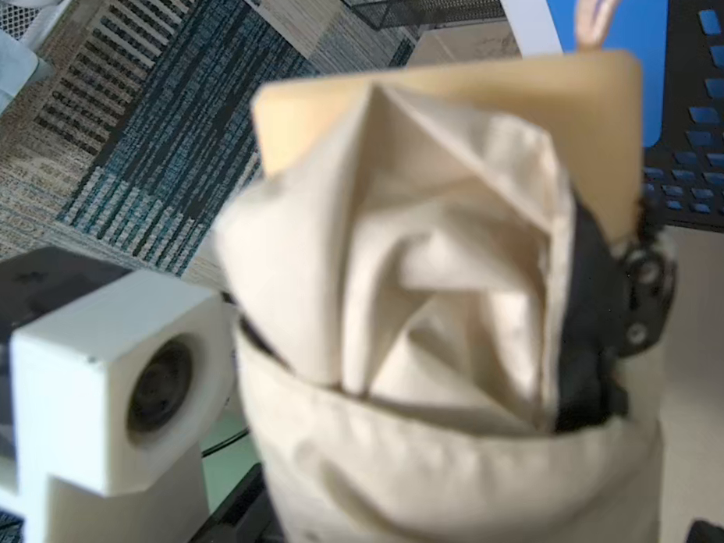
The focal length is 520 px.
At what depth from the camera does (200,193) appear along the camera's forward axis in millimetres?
717

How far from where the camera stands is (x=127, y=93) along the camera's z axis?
65.2cm

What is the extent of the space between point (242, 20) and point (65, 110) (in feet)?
0.723

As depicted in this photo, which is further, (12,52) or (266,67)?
(266,67)

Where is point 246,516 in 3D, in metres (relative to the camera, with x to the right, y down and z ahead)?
(-0.028, 0.060, 0.149)

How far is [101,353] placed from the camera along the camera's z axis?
0.111m

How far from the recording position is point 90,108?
0.639 meters

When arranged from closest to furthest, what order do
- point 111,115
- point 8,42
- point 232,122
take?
point 8,42 < point 111,115 < point 232,122

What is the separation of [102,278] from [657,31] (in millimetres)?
254

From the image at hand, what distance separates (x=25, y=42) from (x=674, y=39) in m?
0.525

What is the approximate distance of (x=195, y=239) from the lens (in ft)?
2.386

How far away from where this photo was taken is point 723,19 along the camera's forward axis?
199mm

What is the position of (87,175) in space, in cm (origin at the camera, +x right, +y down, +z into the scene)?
(-29.2, -10.0, 65.1)

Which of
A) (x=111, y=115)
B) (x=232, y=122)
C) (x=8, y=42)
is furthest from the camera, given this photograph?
(x=232, y=122)

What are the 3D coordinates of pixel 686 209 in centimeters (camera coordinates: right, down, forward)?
(23.6, -4.2, 34.4)

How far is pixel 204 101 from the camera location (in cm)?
69.3

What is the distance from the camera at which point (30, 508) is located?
13.4cm

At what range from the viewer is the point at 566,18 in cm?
30.4

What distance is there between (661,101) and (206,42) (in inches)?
22.21

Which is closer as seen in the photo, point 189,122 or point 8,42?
point 8,42

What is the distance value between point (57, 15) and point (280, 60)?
271 millimetres

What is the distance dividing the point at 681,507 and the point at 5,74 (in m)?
0.596
